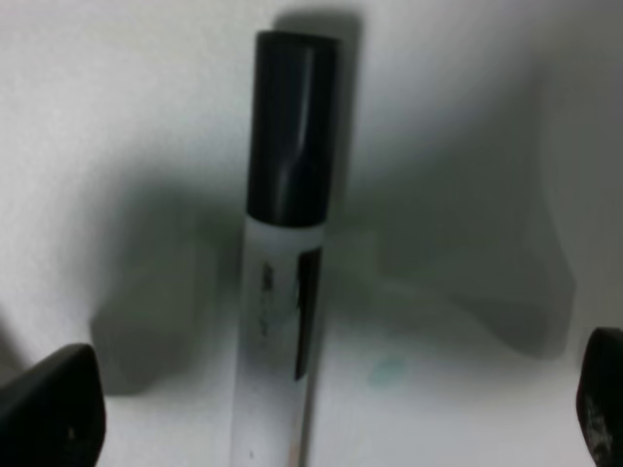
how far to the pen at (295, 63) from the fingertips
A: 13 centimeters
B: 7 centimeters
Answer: B: 7 centimeters
